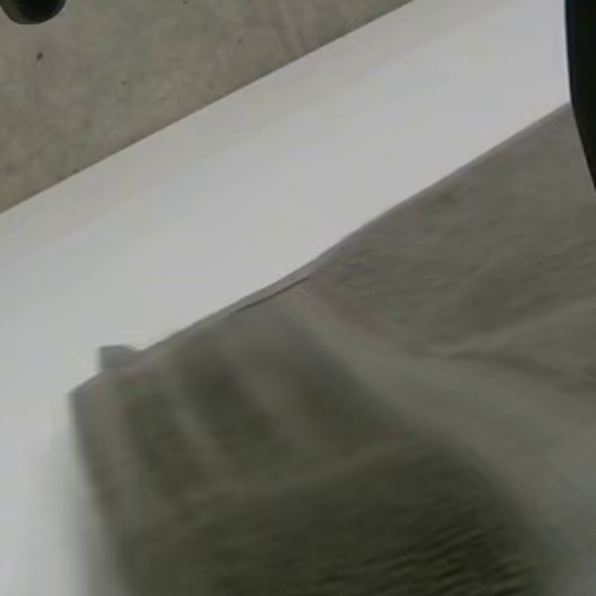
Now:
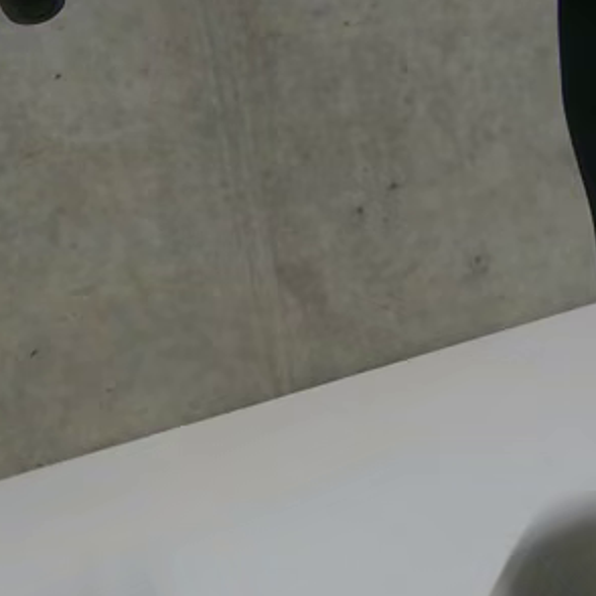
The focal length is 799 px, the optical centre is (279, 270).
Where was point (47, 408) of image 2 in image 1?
[68, 111]
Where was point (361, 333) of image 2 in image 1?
out of view
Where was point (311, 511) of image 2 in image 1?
[347, 107]
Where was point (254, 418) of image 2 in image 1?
[273, 80]
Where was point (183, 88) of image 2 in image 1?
out of view
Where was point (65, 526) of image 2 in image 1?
[114, 192]
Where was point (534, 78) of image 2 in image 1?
out of view
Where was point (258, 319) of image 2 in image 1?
out of view
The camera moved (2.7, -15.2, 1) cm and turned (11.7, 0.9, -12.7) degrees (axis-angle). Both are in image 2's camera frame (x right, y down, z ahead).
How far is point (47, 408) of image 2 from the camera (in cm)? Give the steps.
In image 1: (68, 111)
Lens distortion: small
With the camera's turn undone = (68, 111) rotated by (-11.7, -0.9, 12.7) degrees = (82, 232)
Disparity in y = 232 − 408 = -176 px
Pixels from centre = 232 − 270 = -38 px
Depth = (focal length × move down − pixels from centre × move ahead) / disparity = (799 × (-15.2) − (-38) × 1) / (-176) = (-12144.8 − (-38)) / (-176) = -12106.8 / (-176) = 68.8 cm
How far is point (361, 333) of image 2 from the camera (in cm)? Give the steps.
In image 1: out of view, so can't triangulate
Estimated depth ≈ 75.6 cm
